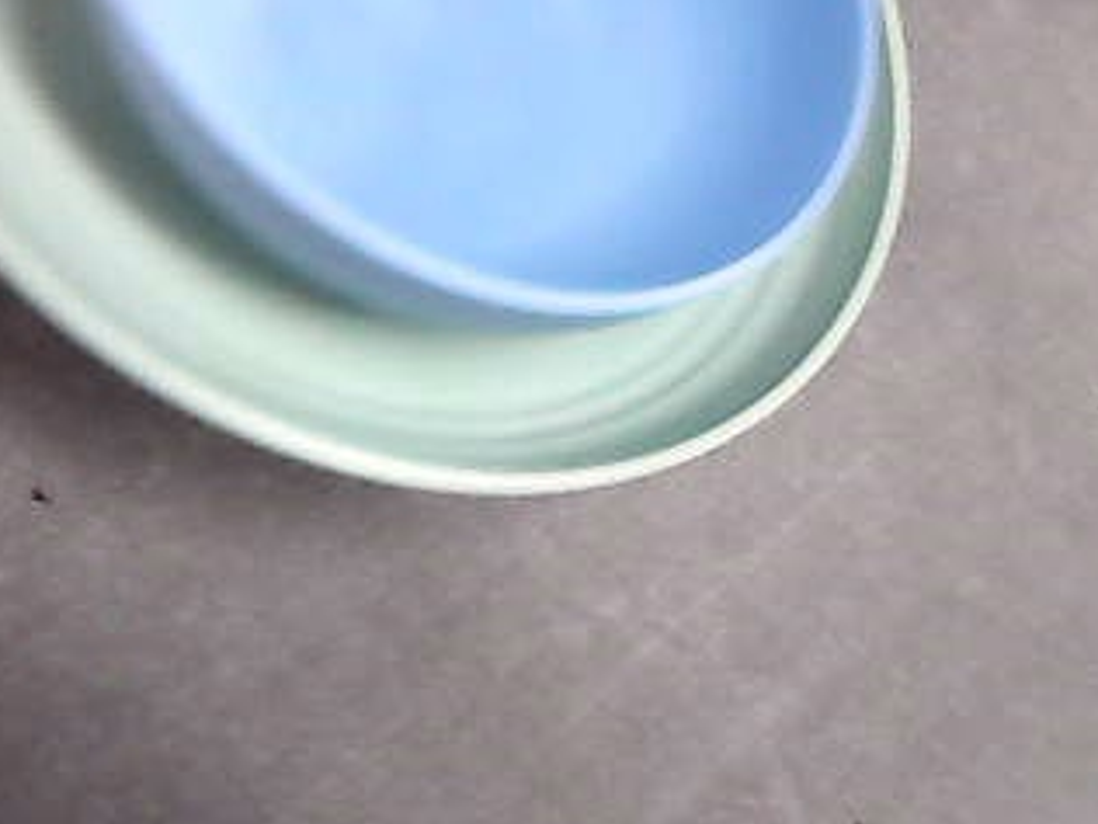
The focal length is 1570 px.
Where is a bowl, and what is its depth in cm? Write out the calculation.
Position in the image: (495, 22)
Edge pixels: (102, 31), (877, 31)
Span in the image = 877 - 102 = 775 px
True span ≈ 16.4 cm
Depth = focal length * true span / span in the image = 1570 * 16.4 / 775 = 33.2 cm
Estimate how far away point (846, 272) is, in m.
0.379
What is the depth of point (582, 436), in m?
0.343
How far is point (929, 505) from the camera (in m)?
0.420
